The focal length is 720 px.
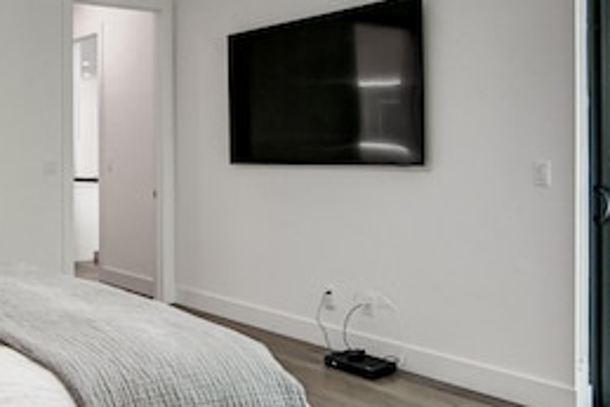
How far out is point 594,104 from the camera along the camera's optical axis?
11.7ft

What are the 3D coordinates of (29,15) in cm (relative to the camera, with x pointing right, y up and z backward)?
(-188, 129, -459)

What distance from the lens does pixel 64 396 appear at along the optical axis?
1.57 metres

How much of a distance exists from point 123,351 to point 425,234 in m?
2.53

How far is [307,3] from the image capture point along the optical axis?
14.9 ft

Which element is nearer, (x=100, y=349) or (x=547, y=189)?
(x=100, y=349)

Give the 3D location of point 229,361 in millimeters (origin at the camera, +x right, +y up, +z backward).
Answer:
(-201, -394, -1856)

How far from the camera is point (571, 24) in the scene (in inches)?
137

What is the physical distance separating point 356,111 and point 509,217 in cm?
102

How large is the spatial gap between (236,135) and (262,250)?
81 centimetres

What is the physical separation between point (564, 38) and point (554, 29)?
6 centimetres

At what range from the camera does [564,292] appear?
3602mm

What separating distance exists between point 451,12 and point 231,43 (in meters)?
1.66

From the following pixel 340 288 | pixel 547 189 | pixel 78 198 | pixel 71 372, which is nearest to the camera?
pixel 71 372

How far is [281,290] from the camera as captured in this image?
4.82 m

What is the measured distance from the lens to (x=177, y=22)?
5.44 metres

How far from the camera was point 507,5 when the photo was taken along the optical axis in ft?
12.0

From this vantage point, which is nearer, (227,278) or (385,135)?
(385,135)

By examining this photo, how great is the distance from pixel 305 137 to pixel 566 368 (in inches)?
72.7

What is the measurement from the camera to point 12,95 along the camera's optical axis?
14.9 ft

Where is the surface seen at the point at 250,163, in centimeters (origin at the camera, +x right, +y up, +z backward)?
(-39, 28, -496)

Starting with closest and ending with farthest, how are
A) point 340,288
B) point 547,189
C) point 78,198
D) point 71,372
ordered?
1. point 71,372
2. point 547,189
3. point 340,288
4. point 78,198
